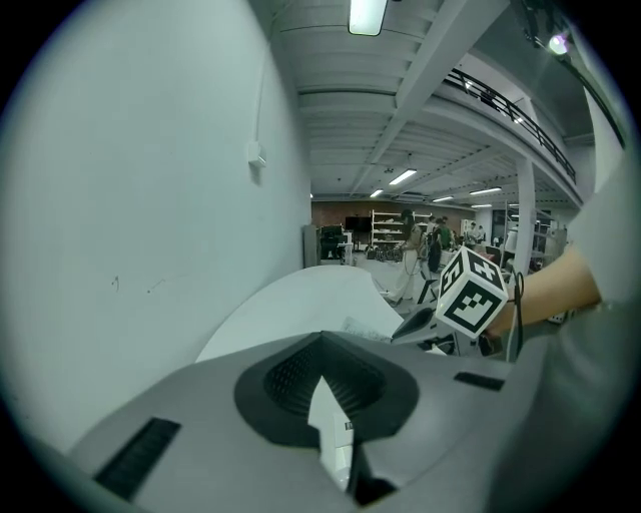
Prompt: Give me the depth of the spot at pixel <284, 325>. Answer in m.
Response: Roughly 0.410 m.

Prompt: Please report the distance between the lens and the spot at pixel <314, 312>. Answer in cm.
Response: It's about 48.1 cm away.

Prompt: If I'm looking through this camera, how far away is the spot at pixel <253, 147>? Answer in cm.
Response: It's roughly 50.6 cm from the lens.

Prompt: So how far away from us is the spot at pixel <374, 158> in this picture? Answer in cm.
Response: The camera is 272.1 cm from the spot at pixel <374, 158>.

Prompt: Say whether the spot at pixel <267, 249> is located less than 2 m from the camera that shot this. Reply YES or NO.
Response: YES

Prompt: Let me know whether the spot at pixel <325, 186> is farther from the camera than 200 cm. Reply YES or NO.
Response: YES

